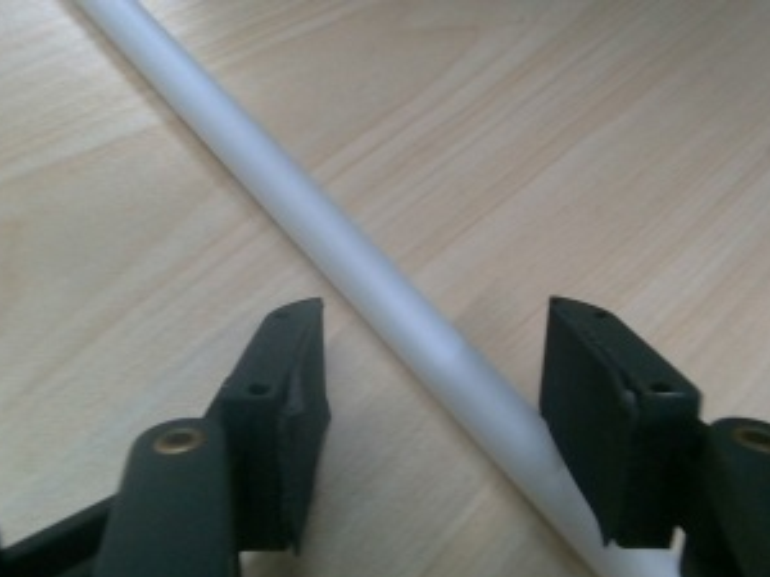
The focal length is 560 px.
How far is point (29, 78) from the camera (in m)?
0.138
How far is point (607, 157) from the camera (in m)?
0.151
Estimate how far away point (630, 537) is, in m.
0.073
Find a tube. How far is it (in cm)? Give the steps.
Location: (352, 262)
Endpoints: (367, 321), (408, 282)
Apparent size = √((408 − 367)² + (321 − 282)²) = 57 px
Physical size ≈ 1.2 cm
Depth = focal length × physical size / apparent size = 560 × 1.2 / 57 = 11.8 cm
